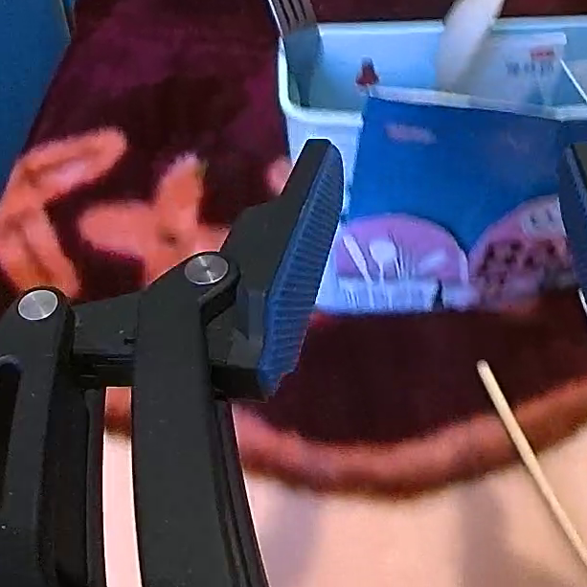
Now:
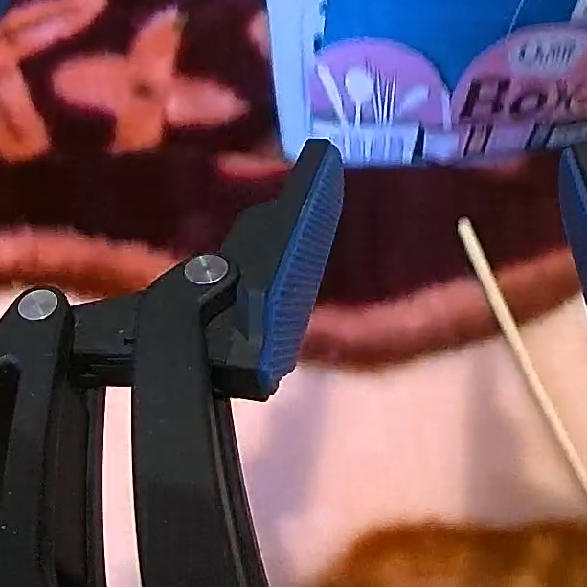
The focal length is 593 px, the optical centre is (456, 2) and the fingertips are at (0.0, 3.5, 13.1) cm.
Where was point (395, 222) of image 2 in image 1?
[418, 365]
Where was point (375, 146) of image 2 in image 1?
[398, 297]
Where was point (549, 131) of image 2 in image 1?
[559, 275]
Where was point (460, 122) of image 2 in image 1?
[476, 277]
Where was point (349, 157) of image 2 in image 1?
[372, 306]
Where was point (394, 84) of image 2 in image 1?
[414, 249]
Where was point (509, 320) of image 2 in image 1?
[527, 448]
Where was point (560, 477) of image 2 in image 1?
[579, 579]
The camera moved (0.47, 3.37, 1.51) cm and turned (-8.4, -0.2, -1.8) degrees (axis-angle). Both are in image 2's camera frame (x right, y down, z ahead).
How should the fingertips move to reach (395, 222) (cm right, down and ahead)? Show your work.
Same point in image 1: (418, 365)
Lens distortion: too large to triangulate
Depth by eye ≈ 22.0 cm
Right of the camera ≈ -2.4 cm
Down from the camera ≈ 8.6 cm
Offset = (right, down, depth) − fingertips = (-2.4, 8.6, 22.0) − (0.0, 3.5, 13.1) = (-2.4, 5.1, 8.9) cm
Is that point where the fingertips would close? no
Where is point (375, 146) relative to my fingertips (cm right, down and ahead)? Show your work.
Same point in image 1: (398, 297)
Lens distortion: too large to triangulate
Depth by eye ≈ 23.7 cm
Right of the camera ≈ -3.3 cm
Down from the camera ≈ 5.9 cm
Offset = (right, down, depth) − fingertips = (-3.3, 5.9, 23.7) − (0.0, 3.5, 13.1) = (-3.3, 2.4, 10.6) cm
Is that point where the fingertips would close? no
